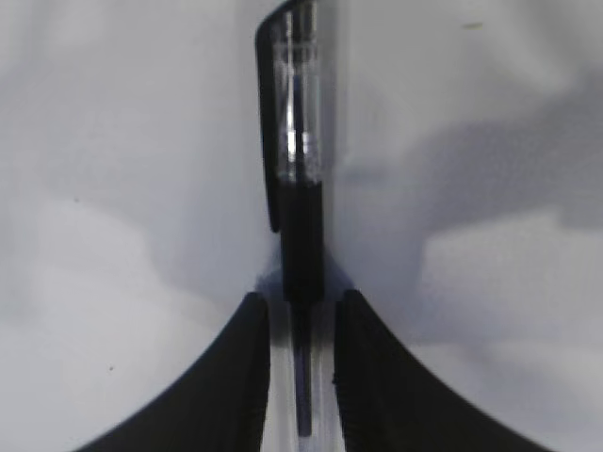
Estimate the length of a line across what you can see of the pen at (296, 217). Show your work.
True size: about 1.2 cm
Edge pixels: (271, 219), (321, 217)
Size in the image = sqrt((321 - 271)^2 + (219 - 217)^2) = 50 px
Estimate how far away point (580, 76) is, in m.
0.095
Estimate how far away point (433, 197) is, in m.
0.107
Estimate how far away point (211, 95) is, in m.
0.102
